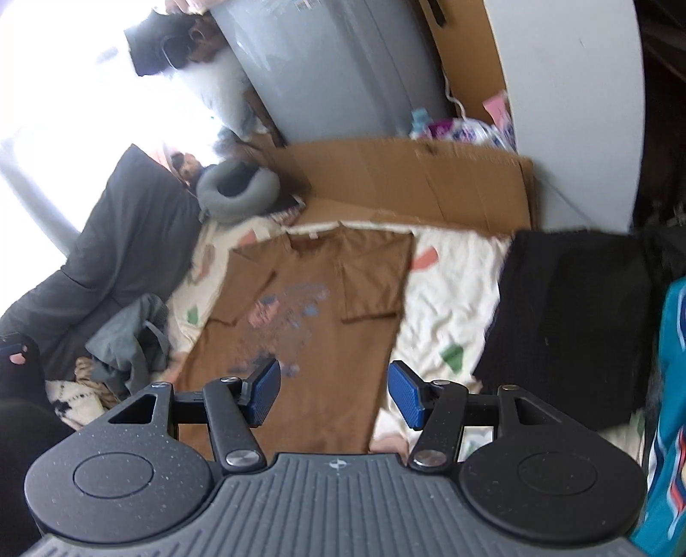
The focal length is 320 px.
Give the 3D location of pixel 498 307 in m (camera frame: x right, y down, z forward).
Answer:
(0.233, 0.025, 0.431)

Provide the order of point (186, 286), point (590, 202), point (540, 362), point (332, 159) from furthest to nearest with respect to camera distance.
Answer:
point (186, 286) → point (332, 159) → point (590, 202) → point (540, 362)

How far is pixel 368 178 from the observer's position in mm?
812

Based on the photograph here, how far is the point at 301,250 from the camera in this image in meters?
0.858

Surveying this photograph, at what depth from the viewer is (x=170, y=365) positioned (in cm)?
79.4

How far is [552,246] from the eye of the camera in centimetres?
42.5

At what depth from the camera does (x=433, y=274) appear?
0.633 metres

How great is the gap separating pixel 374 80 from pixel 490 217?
0.410 metres

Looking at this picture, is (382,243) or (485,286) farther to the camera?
(382,243)

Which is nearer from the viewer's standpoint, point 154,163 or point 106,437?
point 106,437

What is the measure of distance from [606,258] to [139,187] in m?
1.243

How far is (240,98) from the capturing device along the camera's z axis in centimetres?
84.5

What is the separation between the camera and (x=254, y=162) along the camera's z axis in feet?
3.465

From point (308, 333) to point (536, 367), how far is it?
44.6cm

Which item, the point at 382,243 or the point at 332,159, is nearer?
the point at 382,243

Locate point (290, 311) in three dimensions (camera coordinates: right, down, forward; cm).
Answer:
(-11.7, 4.8, 72.9)

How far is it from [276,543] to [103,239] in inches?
44.54

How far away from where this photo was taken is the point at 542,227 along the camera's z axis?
54.5 centimetres

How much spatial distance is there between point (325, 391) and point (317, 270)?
31.6cm

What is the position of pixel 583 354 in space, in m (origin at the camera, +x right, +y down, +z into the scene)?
(0.329, 0.087, 0.335)

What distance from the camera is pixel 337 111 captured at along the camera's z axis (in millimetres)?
740

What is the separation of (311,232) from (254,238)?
19.0 centimetres

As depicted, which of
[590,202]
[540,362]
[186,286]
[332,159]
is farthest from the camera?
[186,286]
